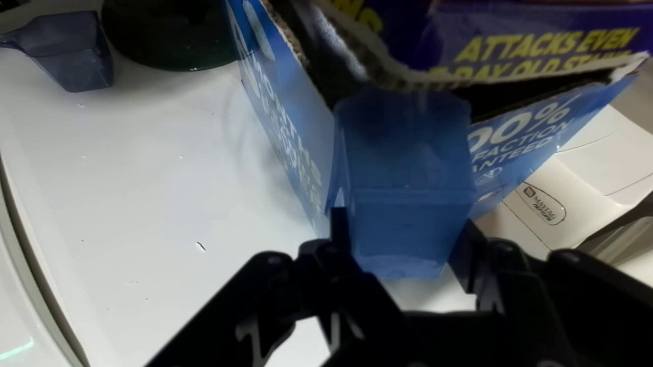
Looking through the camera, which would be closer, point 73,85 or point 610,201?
point 610,201

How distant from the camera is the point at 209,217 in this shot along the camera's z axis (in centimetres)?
39.7

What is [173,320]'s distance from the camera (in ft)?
1.158

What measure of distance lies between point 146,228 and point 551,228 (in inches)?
16.56

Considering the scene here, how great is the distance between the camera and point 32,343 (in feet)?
1.115

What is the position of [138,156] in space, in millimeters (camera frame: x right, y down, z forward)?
(-216, -34, 425)

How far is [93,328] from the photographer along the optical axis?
1.137ft

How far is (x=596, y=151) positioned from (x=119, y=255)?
48.8 cm

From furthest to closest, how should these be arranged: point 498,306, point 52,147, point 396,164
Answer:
1. point 52,147
2. point 396,164
3. point 498,306

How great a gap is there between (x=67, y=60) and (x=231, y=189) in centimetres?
23.0

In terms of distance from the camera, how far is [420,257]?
0.506 feet

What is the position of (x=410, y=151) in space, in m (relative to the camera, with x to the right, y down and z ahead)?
(0.031, -0.013, 0.141)

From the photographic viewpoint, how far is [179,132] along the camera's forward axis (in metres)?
0.441

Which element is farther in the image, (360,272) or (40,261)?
(40,261)

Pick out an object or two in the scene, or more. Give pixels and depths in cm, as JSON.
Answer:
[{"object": "blue measuring cup", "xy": [410, 158], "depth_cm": 14.0}]

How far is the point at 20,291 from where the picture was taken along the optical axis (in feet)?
1.173

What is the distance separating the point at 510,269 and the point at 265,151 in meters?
0.355

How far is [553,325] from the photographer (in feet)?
0.272
